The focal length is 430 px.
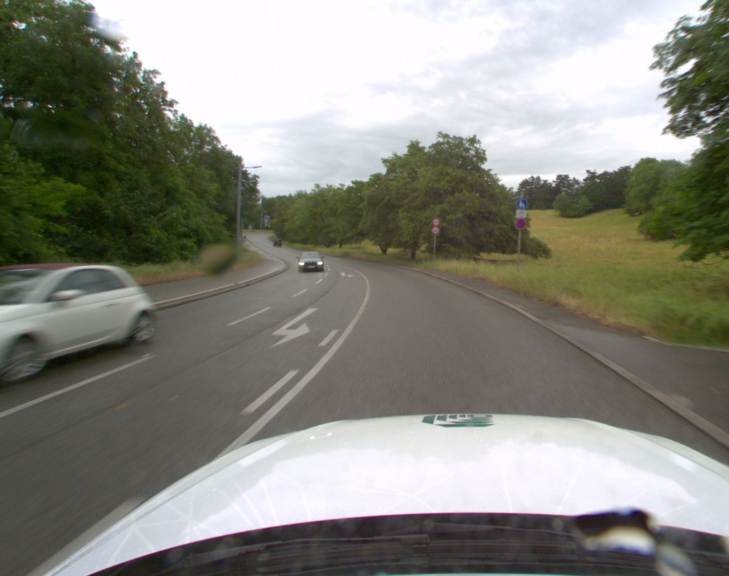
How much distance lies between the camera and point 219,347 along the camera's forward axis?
7991mm

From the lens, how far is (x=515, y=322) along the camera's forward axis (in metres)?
8.65

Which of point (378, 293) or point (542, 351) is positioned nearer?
point (542, 351)

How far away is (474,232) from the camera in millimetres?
34920

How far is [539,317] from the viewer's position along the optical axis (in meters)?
8.96

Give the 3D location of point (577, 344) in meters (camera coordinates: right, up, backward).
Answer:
(3.31, -0.88, -6.25)

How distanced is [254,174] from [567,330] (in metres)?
65.7

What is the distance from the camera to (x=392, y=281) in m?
21.4

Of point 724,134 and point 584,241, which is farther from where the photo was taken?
point 584,241

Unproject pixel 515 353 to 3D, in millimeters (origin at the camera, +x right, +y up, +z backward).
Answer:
(2274, -968, -6214)

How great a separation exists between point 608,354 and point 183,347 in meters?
6.96

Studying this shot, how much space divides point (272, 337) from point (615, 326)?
6.62 meters

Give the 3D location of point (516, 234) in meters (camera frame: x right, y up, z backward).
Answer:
(13.20, 4.46, -35.12)

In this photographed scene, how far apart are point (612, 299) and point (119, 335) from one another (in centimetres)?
984

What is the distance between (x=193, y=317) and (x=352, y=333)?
5.45m

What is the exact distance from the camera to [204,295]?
58.3ft

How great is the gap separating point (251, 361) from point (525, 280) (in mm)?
10022

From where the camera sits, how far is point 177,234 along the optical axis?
2989 cm

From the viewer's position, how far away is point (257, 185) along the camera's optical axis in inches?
2638

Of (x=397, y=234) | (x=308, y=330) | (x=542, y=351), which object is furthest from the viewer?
(x=397, y=234)

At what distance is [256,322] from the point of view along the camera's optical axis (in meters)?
10.6

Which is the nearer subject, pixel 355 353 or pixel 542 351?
pixel 542 351

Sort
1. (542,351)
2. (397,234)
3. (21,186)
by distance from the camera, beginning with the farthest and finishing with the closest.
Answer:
(397,234)
(21,186)
(542,351)
